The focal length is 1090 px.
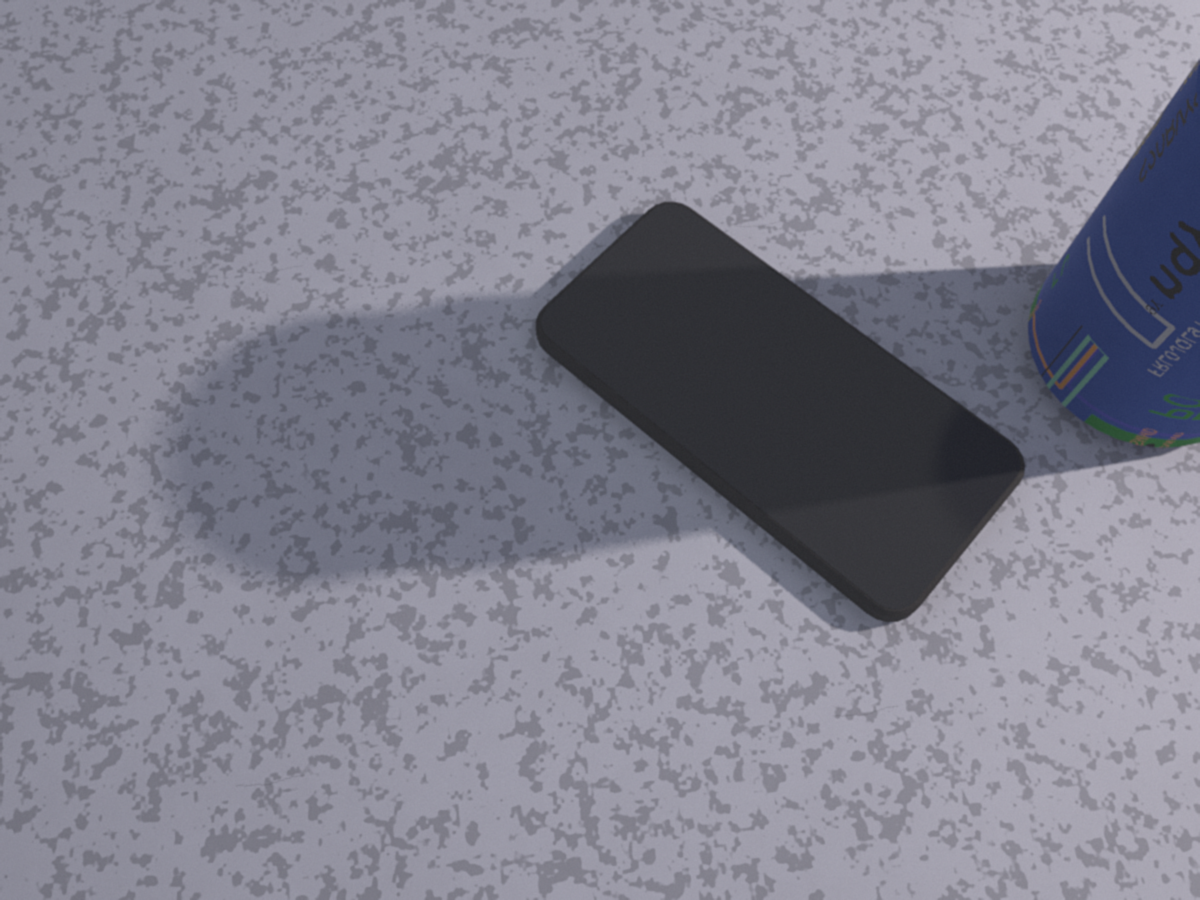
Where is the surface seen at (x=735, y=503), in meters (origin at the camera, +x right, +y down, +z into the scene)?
(0.040, 0.016, 0.324)

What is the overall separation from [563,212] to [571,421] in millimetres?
79

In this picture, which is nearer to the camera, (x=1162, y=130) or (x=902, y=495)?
(x=1162, y=130)

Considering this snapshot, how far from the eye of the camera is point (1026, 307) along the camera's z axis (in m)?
0.356

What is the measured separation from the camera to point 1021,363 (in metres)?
0.348

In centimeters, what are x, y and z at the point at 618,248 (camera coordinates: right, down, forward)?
(0.6, -6.6, 35.5)

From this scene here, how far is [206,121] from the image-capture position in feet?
1.266

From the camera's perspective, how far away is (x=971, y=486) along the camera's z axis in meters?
0.322

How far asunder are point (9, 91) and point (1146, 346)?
387 millimetres

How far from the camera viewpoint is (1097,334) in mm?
305

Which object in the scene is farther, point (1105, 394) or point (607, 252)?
point (607, 252)

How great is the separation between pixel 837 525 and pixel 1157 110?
8.17 inches

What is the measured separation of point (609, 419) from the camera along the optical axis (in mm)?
339

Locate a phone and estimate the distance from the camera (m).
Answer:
[782,408], 0.332 m

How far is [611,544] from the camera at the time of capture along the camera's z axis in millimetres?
323

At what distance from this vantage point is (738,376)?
33.6cm

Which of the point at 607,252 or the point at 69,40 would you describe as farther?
the point at 69,40

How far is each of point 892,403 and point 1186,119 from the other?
11.2cm
